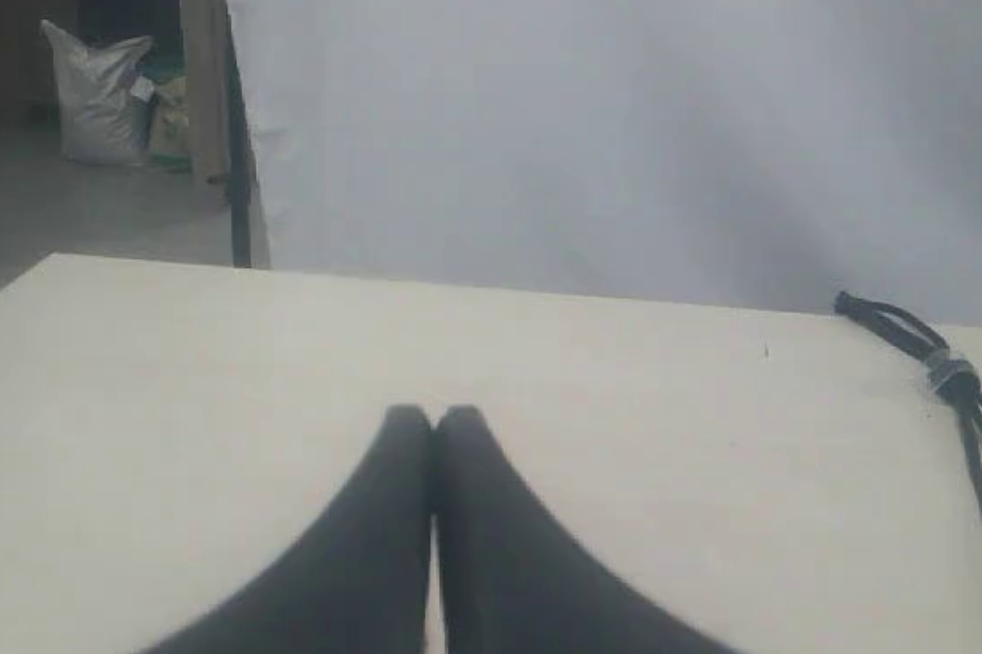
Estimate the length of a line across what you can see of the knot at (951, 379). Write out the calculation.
Actual size ≈ 3.3 cm
Edges: (937, 394), (968, 363)
Size in pixels = √((968 - 937)² + (394 - 363)²) = 44 px
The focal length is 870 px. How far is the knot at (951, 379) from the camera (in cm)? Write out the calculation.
Depth = focal length × actual size / size in pixels = 870 × 3.3 / 44 = 65.2 cm
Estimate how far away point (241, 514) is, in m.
0.451
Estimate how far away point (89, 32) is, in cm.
328.2
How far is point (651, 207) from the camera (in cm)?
98.9
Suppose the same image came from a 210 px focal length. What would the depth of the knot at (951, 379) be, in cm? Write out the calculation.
Depth = focal length × actual size / size in pixels = 210 × 3.3 / 44 = 15.8 cm
